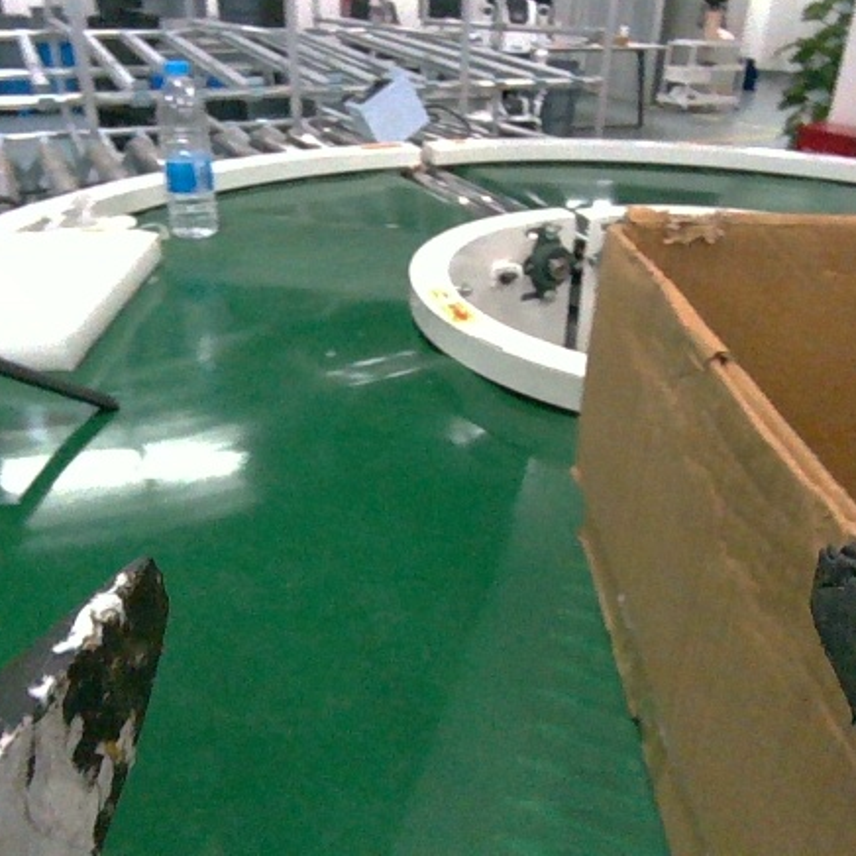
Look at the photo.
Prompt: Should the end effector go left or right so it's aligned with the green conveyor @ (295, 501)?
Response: The green conveyor @ (295, 501)? left.

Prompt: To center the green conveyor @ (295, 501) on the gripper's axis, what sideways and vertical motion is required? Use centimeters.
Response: The gripper should go 9.9 cm left and 25.5 cm down.

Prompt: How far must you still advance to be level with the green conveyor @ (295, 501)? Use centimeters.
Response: Something like 35.0 cm.

